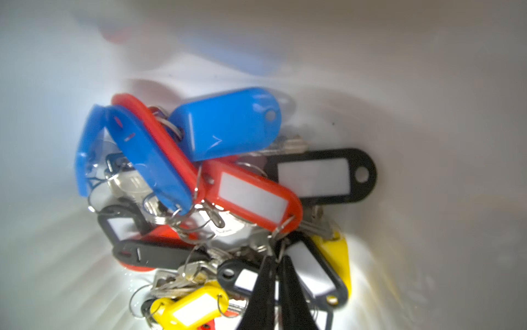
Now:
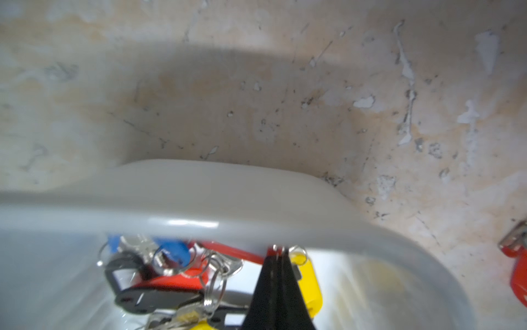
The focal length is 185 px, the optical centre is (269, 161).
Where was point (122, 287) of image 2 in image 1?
[119, 237]
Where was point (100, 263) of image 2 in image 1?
[91, 209]
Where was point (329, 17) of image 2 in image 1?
out of view
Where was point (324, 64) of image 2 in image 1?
out of view
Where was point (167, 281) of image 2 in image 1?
[165, 237]
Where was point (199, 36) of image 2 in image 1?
out of view
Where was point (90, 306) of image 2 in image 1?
[87, 256]
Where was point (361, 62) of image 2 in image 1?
out of view
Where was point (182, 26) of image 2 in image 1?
out of view
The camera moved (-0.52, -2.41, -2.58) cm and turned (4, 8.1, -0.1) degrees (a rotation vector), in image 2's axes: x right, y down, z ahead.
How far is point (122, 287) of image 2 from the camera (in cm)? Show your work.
Same point in image 1: (119, 237)
Lens distortion: small, but non-square pixels can throw off triangulation
Depth ~ 10.7 cm
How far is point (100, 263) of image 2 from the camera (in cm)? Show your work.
Same point in image 1: (91, 209)
Lens distortion: small, but non-square pixels can throw off triangulation
Depth ~ 10.3 cm
